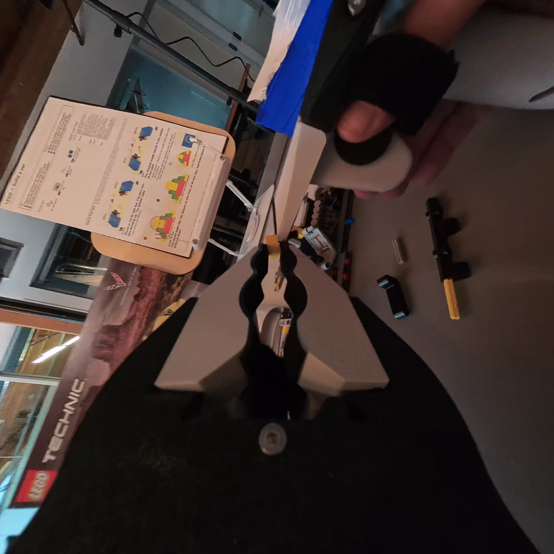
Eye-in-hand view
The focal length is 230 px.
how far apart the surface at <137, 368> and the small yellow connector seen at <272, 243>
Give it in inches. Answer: About 3.9 inches, straight-line.
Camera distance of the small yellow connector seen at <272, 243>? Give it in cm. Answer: Its depth is about 14.5 centimetres.
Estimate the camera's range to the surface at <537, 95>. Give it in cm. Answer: It's about 10.6 centimetres away.
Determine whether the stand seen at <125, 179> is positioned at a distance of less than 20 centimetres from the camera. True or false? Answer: False.
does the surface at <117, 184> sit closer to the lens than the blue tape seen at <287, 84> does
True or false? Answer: False.
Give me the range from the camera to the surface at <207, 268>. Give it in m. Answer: 2.077 metres.
